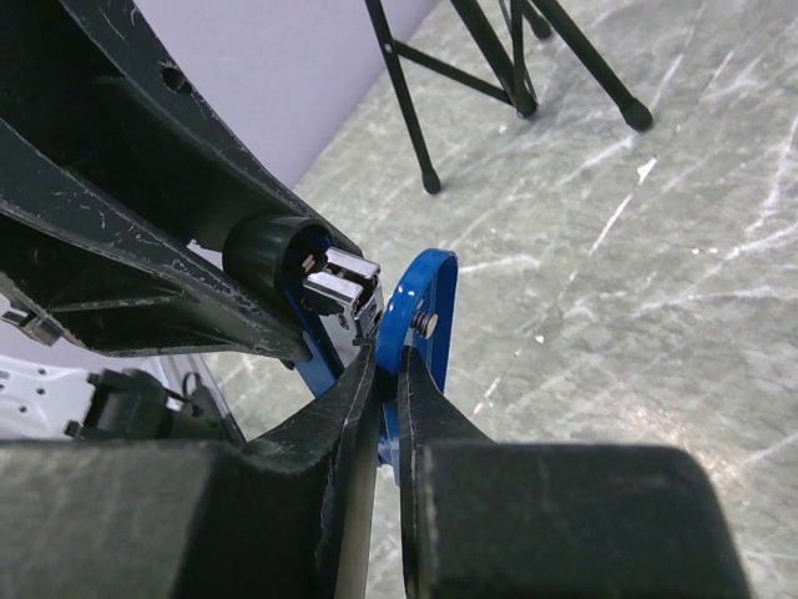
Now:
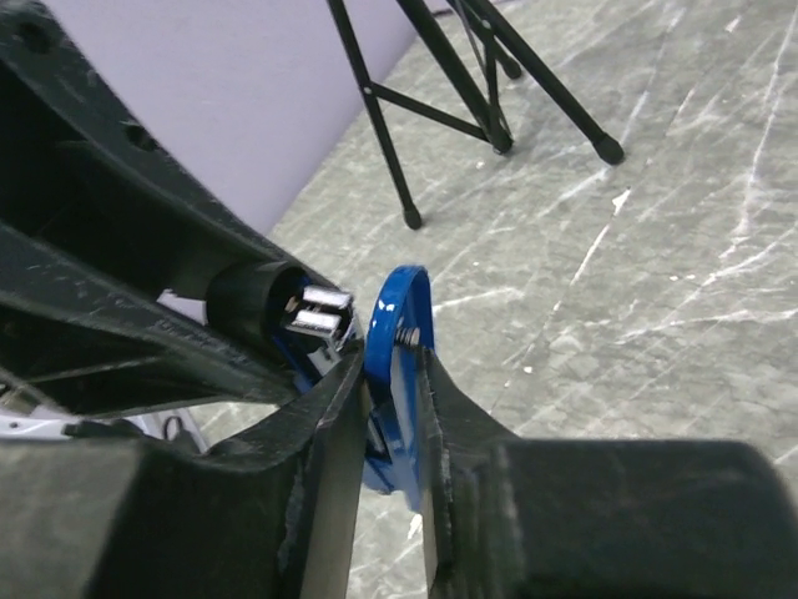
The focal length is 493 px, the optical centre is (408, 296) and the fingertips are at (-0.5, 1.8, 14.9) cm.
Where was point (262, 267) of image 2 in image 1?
[284, 220]
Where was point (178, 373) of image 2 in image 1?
[191, 317]
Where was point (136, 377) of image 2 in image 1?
[152, 318]
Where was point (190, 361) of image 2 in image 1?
[202, 304]
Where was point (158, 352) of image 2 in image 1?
[173, 292]
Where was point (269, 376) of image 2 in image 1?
[279, 328]
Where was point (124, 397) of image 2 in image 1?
[139, 337]
